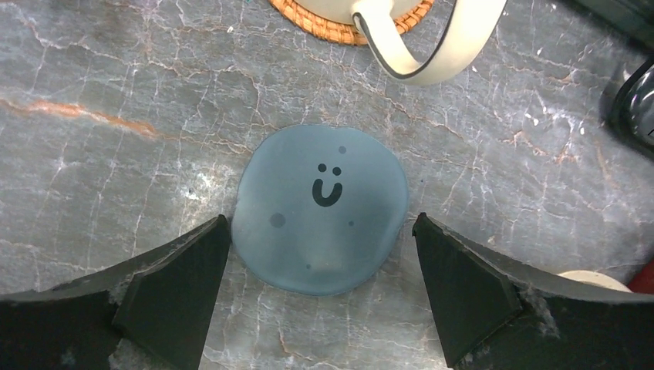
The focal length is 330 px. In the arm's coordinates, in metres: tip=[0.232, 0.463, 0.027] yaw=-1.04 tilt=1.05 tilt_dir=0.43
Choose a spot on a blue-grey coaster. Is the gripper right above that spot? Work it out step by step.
Blue-grey coaster: pixel (323, 198)
Going straight down, the gripper lands at: (317, 224)
Offset right in the picture ~ 0.003 m
Offset up in the picture ~ 0.013 m
Picture right, in the arm's axes = (cos(yaw), sin(yaw)) = (cos(-1.04), sin(-1.04)) = (0.506, -0.862)
Picture up, in the arm's axes = (-sin(yaw), cos(yaw)) = (0.862, 0.506)
Move = offset right * picture right + offset up * picture up = 0.003 * (0.506, -0.862) + 0.013 * (0.862, 0.506) = (0.013, 0.004) m
Target = tip + move = (0.232, 0.463) + (0.013, 0.004) = (0.245, 0.467) m
Length of the move = sqrt(0.013**2 + 0.004**2) = 0.014 m
Lined up (within 0.02 m)? 0.014 < 0.02, so yes
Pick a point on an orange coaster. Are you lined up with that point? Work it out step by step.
Orange coaster: pixel (337, 32)
Going straight down, the gripper lands at: (317, 224)
Offset right in the picture ~ 0.008 m
Offset up in the picture ~ 0.097 m
Picture right, in the arm's axes = (cos(yaw), sin(yaw)) = (cos(-1.04), sin(-1.04)) = (0.506, -0.862)
Picture up, in the arm's axes = (-sin(yaw), cos(yaw)) = (0.862, 0.506)
Move = offset right * picture right + offset up * picture up = 0.008 * (0.506, -0.862) + 0.097 * (0.862, 0.506) = (0.088, 0.042) m
Target = tip + move = (0.232, 0.463) + (0.088, 0.042) = (0.320, 0.505) m
Length of the move = sqrt(0.088**2 + 0.042**2) = 0.098 m
Lined up (within 0.02 m)? 0.098 >= 0.02, so no
